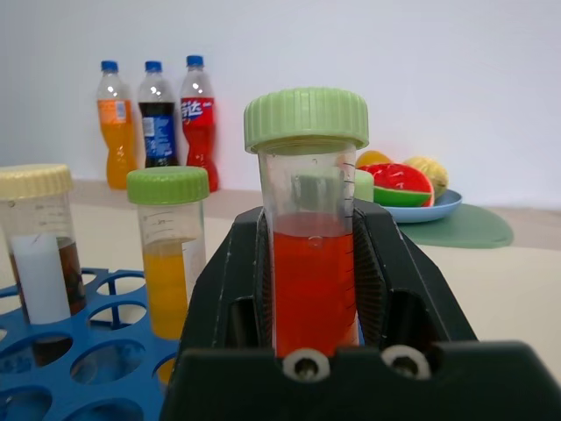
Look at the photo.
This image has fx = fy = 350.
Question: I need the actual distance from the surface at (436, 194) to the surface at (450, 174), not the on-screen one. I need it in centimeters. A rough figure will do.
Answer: Just about 10 centimeters.

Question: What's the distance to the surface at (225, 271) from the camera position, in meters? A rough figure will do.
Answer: That's 0.07 meters.

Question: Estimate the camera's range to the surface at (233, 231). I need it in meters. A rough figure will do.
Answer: Close to 0.09 meters.

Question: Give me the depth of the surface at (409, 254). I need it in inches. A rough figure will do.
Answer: Its depth is about 3 inches.

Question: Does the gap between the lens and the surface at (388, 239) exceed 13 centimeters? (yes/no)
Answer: No.

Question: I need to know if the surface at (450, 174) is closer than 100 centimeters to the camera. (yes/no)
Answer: Yes.

